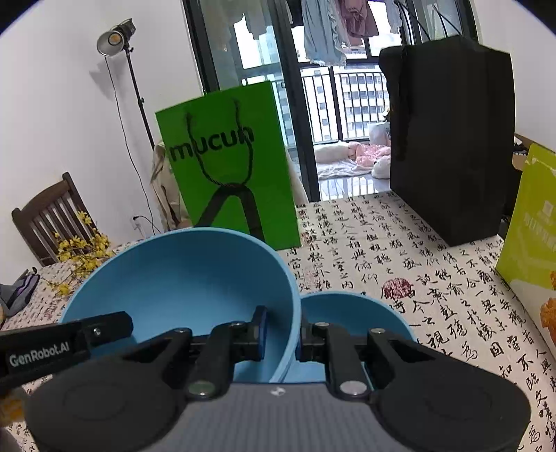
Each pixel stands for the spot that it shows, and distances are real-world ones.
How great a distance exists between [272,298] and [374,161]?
314.6cm

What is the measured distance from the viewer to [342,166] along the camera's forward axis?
2.971 m

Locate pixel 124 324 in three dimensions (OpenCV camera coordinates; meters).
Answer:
(-0.098, 0.047, 0.139)

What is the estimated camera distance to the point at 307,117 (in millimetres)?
1791

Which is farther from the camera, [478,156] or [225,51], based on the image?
[225,51]

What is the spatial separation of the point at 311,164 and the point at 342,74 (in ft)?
7.094

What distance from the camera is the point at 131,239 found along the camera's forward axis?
5.030 ft

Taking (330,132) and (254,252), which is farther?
(330,132)

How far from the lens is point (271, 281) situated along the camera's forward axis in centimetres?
14.7

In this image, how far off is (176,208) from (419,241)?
44.34 inches

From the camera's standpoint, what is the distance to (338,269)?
39.0cm

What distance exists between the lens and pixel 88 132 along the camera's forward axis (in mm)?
1123

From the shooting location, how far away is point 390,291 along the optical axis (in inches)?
13.10

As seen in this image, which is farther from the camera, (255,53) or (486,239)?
(255,53)

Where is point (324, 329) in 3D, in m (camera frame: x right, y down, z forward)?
(0.018, 0.031, 0.099)

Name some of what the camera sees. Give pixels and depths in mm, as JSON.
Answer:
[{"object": "black bag", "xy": [452, 139], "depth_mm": 306}, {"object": "table", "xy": [400, 257], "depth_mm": 383}]

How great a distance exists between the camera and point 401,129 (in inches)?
17.78

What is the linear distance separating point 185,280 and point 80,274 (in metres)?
0.570
